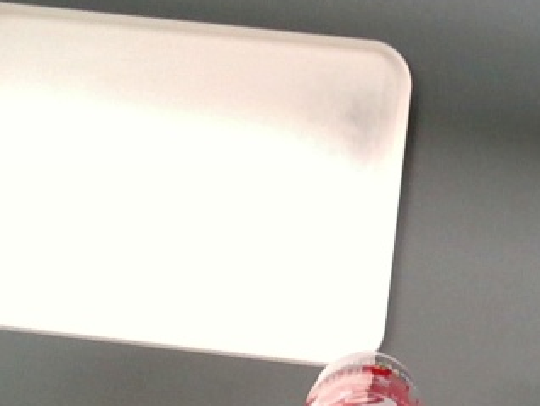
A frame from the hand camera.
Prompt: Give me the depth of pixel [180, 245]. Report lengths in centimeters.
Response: 57.3

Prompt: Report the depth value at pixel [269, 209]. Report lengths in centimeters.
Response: 56.1

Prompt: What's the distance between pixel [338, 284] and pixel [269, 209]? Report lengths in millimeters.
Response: 86

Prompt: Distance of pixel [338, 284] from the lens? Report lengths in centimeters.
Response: 54.7

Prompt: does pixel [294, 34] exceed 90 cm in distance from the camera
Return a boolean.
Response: false

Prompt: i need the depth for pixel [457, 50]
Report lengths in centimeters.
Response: 53.9

